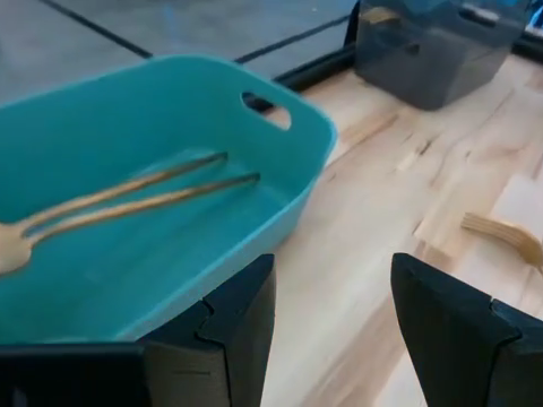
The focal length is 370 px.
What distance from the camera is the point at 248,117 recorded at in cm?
27.6

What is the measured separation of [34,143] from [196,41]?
7.869 ft

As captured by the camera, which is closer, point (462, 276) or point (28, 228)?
point (28, 228)

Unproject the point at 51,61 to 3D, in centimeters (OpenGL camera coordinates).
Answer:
(-116.7, 75.7, -204.6)

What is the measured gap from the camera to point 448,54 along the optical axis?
0.350 meters

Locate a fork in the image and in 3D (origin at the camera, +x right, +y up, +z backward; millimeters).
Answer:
(513, 236), at (176, -24, -251)

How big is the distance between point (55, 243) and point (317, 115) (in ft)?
0.598

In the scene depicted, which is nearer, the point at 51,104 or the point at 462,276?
the point at 51,104

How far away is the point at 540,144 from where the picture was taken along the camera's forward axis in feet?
1.213

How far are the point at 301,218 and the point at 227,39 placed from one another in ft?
8.039

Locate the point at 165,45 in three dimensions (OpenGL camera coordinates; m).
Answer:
(-0.641, 0.966, -2.300)

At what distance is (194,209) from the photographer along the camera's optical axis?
26.9 centimetres

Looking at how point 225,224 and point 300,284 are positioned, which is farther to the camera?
point 225,224

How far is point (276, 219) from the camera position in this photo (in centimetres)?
20.5

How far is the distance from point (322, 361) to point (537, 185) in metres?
0.271

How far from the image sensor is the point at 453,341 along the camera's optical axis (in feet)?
0.227

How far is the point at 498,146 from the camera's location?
360 millimetres

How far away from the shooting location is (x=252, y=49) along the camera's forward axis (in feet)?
7.753
